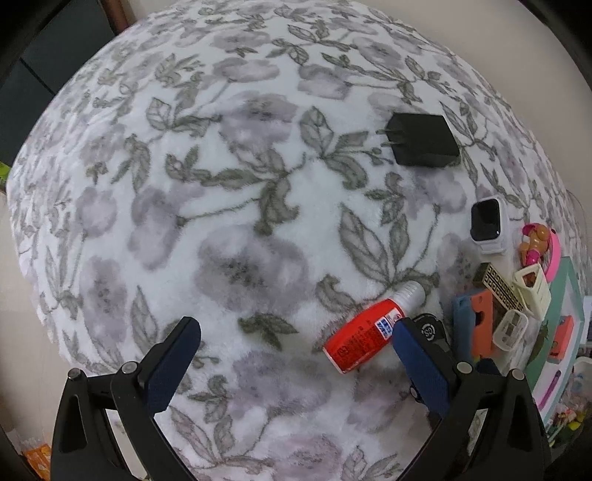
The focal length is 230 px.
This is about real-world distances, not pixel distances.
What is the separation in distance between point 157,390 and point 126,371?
1.4 centimetres

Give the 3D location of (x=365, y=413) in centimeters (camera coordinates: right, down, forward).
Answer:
(5.2, 11.8, 13.3)

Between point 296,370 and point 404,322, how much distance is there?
0.246 feet

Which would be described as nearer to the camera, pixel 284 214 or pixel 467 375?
pixel 467 375

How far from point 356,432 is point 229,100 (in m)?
0.288

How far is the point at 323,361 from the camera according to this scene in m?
0.136

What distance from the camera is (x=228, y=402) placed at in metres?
0.129

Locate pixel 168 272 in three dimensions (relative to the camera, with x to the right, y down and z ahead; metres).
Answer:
(-0.085, 0.012, 0.137)

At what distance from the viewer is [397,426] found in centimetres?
13.2

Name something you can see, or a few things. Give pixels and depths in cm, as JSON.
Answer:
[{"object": "floral blanket", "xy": [222, 185], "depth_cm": 14.6}, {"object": "white cap", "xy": [409, 297], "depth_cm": 13.0}]

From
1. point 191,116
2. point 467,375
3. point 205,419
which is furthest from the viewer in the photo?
point 191,116

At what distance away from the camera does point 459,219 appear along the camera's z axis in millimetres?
155

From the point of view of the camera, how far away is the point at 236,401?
5.08 inches

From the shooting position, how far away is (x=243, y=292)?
0.139 m

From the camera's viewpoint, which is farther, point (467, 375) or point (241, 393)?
point (241, 393)

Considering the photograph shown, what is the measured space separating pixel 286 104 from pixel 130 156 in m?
0.142

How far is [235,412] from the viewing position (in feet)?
0.419

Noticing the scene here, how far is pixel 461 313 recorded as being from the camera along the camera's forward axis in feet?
0.431
